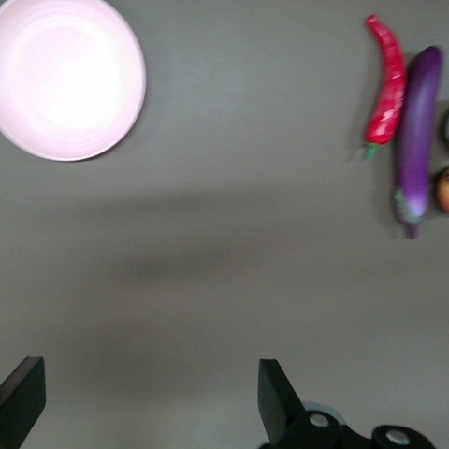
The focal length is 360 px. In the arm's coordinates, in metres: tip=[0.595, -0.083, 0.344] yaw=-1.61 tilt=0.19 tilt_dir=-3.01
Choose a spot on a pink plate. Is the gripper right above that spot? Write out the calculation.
Pink plate: at (62, 70)
Where the gripper would land: (159, 205)
Error right in the image ≈ -0.116 m
Error up in the image ≈ 0.176 m
Image right, in the arm's axes = (cos(yaw), sin(yaw)) = (cos(-1.61), sin(-1.61)) = (-0.039, -0.999)
Image up, in the arm's axes = (-sin(yaw), cos(yaw)) = (0.999, -0.039)
Move = error right × image right + error up × image up = -0.116 × (-0.039, -0.999) + 0.176 × (0.999, -0.039) = (0.180, 0.109) m
Target = tip + move = (0.595, -0.083) + (0.180, 0.109) = (0.775, 0.026) m
Length of the move = √(0.180² + 0.109²) = 0.210 m
Lined up (within 0.02 m)? 0.210 ≥ 0.02, so no
